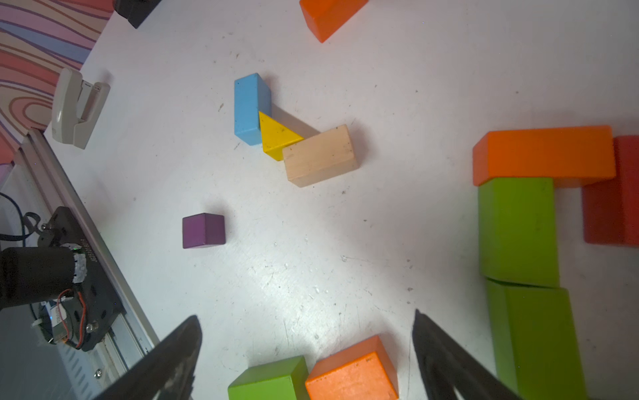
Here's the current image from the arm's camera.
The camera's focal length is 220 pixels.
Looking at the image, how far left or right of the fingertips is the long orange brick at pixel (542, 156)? 14.6 cm right, approximately.
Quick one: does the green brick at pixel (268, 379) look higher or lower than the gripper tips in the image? In the image, the green brick at pixel (268, 379) appears lower than the gripper tips.
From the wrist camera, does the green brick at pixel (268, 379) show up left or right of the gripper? From what I can see, left.
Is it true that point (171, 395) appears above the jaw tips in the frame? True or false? False.
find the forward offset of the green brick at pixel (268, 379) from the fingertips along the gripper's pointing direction Something like 3.7 cm.
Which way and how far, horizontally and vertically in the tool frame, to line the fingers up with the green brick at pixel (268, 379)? Move the gripper 3.3 cm left and 11.0 cm down.
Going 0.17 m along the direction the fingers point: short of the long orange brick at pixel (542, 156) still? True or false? False.
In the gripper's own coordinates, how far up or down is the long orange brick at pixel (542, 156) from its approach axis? Go 4.8 cm up.
